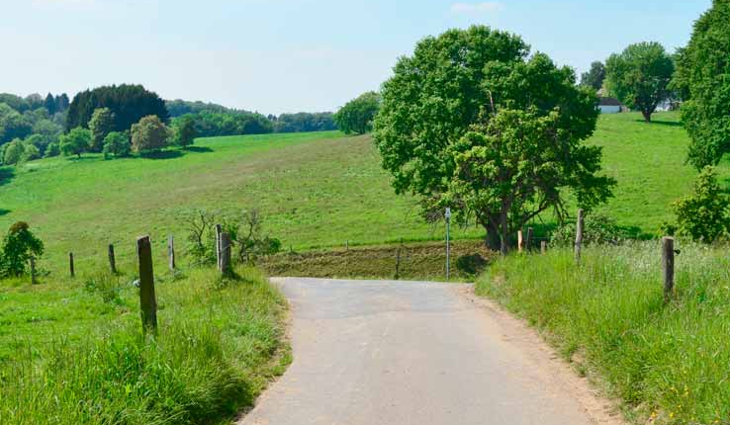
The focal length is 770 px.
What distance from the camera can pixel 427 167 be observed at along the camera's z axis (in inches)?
1608

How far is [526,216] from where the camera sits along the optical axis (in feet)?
132

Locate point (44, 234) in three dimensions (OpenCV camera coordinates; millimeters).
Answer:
(-27061, 1894, 62997)

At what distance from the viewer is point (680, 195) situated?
5542 centimetres

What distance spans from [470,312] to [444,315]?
849 millimetres

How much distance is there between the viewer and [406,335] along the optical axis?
46.8 feet

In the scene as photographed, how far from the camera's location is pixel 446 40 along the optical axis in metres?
42.4

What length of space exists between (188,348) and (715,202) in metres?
38.0

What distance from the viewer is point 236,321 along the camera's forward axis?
43.3 ft

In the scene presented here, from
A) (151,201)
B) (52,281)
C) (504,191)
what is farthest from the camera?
(151,201)

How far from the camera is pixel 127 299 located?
2057 cm

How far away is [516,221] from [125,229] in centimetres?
3494

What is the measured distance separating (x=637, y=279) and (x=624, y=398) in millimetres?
3737

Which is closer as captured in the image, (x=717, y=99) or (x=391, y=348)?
(x=391, y=348)

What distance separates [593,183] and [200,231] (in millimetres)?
20104

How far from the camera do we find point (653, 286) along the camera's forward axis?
11427 millimetres

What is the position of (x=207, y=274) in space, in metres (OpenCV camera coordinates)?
(-4.18, 1.63, 20.08)

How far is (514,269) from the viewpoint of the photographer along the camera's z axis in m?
20.2

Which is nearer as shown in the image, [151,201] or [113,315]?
[113,315]

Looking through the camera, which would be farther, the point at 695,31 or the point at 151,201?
the point at 151,201

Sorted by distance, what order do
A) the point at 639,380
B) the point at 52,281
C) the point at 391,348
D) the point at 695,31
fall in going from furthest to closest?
the point at 695,31 → the point at 52,281 → the point at 391,348 → the point at 639,380

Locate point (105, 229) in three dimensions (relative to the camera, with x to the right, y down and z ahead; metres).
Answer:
(-21.51, 1.44, 62.24)

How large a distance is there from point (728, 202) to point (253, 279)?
30963mm
